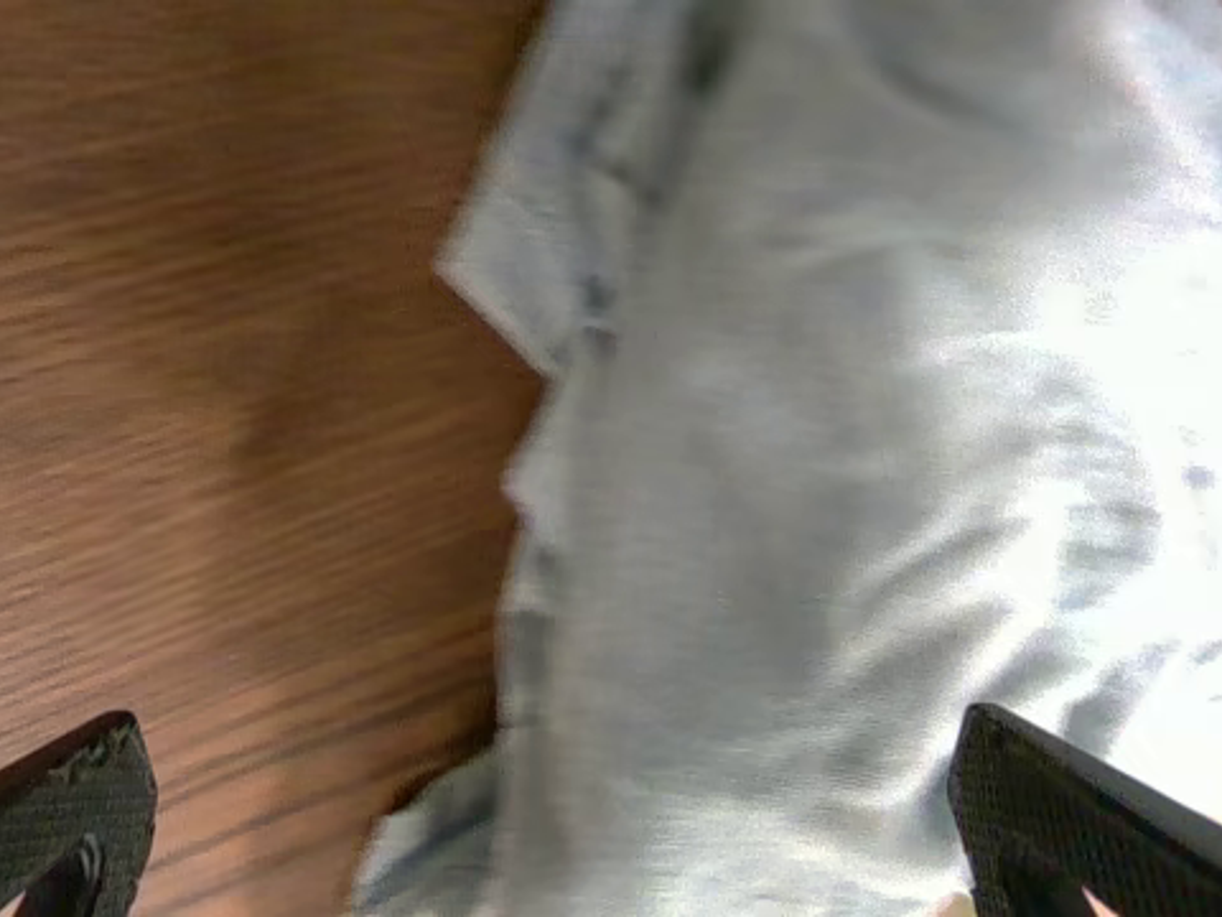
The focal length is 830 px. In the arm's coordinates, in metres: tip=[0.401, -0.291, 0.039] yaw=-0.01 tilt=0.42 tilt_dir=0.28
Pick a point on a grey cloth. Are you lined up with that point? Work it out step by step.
Grey cloth: pixel (907, 255)
Spot straight below the gripper: (437, 572)
Offset right in the picture ≈ 0.078 m
Offset up in the picture ≈ 0.051 m
Picture right, in the arm's axes = (cos(yaw), sin(yaw)) = (cos(-0.01), sin(-0.01)) = (1.000, -0.010)
Picture up, in the arm's axes = (-sin(yaw), cos(yaw)) = (0.010, 1.000)
Move = offset right · picture right + offset up · picture up = 0.078 · (1.000, -0.010) + 0.051 · (0.010, 1.000) = (0.079, 0.050) m
Target = tip + move = (0.401, -0.291) + (0.079, 0.050) = (0.480, -0.241) m
Length of the move = √(0.079² + 0.050²) = 0.093 m
Lined up (within 0.02 m)? 0.093 ≥ 0.02, so no
